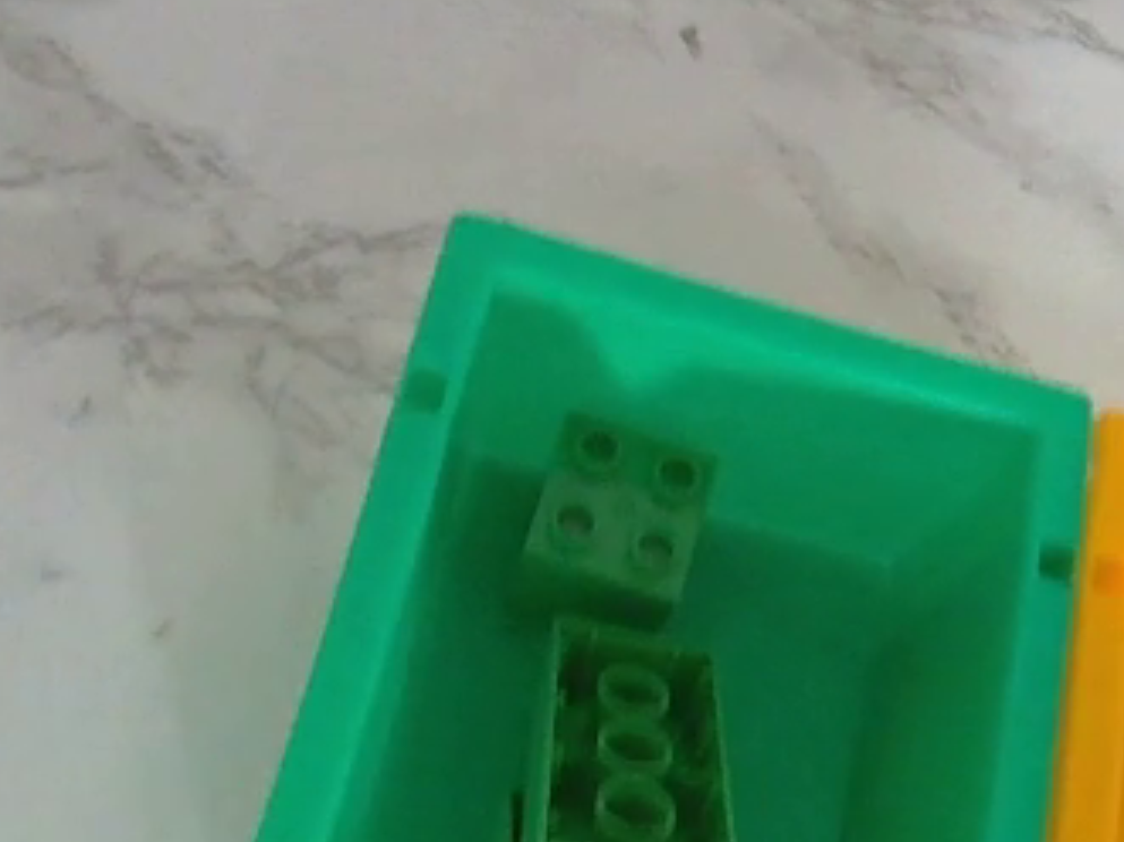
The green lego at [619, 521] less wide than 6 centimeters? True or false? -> true
